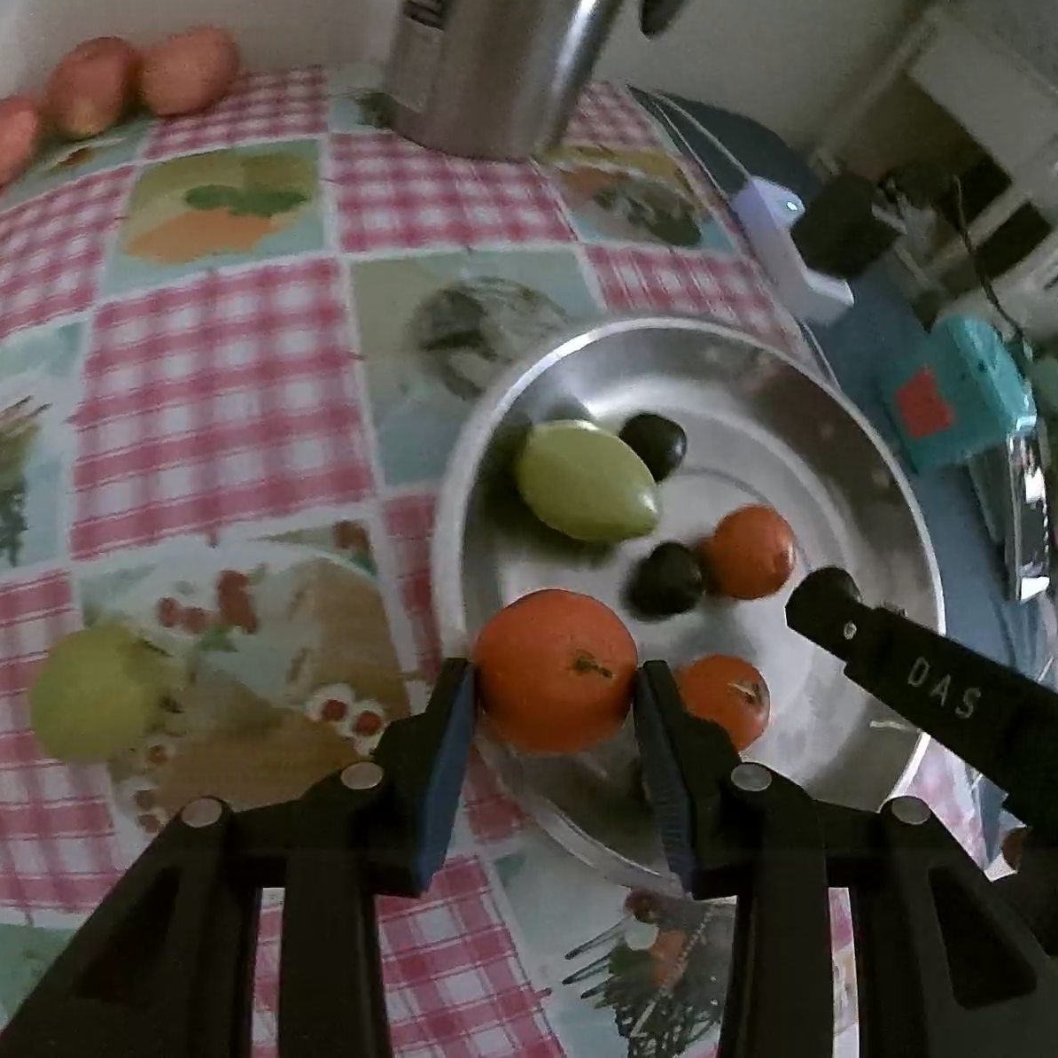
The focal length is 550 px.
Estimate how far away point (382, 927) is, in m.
0.138
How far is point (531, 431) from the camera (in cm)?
19.6
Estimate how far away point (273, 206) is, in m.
0.215
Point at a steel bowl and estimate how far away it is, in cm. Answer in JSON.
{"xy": [773, 436], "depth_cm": 25.1}
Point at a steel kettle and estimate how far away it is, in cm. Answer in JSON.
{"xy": [487, 75], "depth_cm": 22.2}
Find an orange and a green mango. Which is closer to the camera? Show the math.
Orange: at (556, 659), depth ≈ 11.6 cm
Green mango: at (581, 479), depth ≈ 17.9 cm
Comparison: 11.6 < 17.9
Closer: orange
